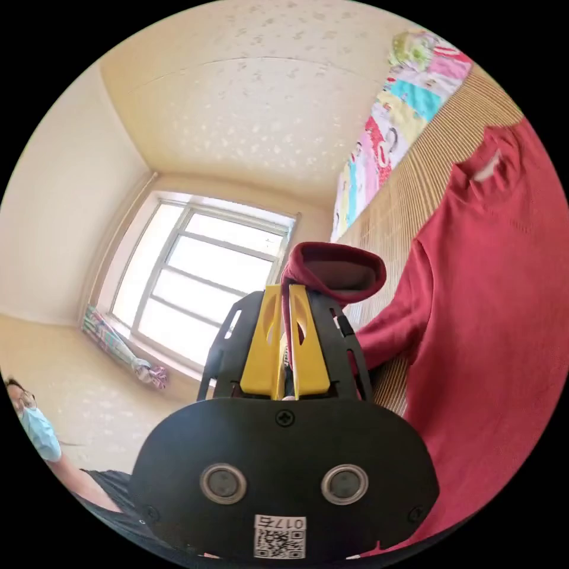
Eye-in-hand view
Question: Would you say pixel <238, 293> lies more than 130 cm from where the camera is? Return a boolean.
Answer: true

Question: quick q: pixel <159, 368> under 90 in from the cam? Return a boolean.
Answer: true

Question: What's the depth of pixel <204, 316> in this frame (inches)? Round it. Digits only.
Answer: 64

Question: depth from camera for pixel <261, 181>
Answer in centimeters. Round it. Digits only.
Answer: 160

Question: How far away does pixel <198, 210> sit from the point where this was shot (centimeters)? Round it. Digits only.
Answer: 189

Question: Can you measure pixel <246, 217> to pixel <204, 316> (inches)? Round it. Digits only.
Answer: 48

